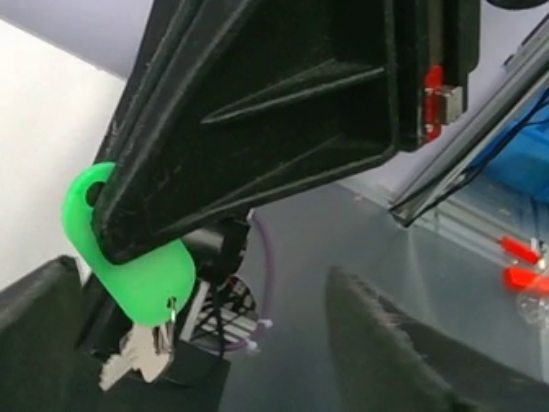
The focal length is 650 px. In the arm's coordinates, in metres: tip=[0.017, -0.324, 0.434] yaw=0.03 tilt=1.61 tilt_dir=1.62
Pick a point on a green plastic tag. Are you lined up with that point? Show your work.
Green plastic tag: pixel (152, 285)
Going straight down, the gripper lands at: (174, 311)
Gap right in the picture ≈ -0.008 m
Gap up in the picture ≈ 0.003 m
Picture right, in the arm's axes = (cos(yaw), sin(yaw)) = (cos(0.03), sin(0.03)) = (1.000, 0.030)
Picture up, in the arm's axes = (-sin(yaw), cos(yaw)) = (-0.030, 1.000)
Move = gap right · picture right + gap up · picture up = -0.008 · (1.000, 0.030) + 0.003 · (-0.030, 1.000) = (-0.008, 0.003) m
Goal = tip + move = (0.017, -0.324) + (-0.008, 0.003) = (0.009, -0.321) m
Distance to move = √((-0.008)² + 0.003²) = 0.009 m
Lined up (within 0.02 m)? 0.009 < 0.02, so yes
